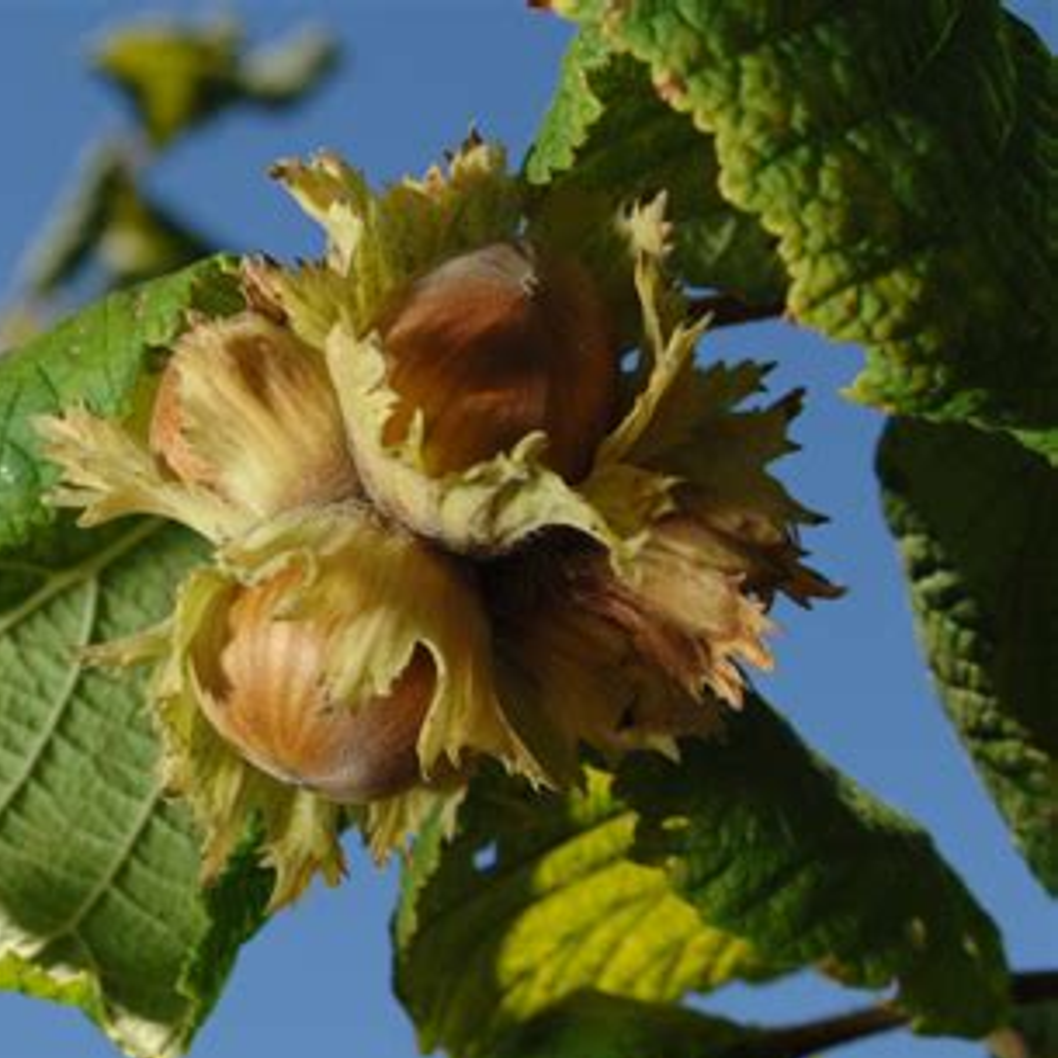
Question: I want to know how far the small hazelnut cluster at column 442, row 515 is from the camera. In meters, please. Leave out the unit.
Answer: 0.276

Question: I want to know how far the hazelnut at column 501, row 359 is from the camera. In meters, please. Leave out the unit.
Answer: 0.273

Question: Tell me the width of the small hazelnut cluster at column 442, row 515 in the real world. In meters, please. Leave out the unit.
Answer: 0.045

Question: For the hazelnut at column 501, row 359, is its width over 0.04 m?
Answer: no

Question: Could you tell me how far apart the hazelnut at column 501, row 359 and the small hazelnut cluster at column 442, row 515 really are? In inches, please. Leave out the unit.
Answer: 0.4

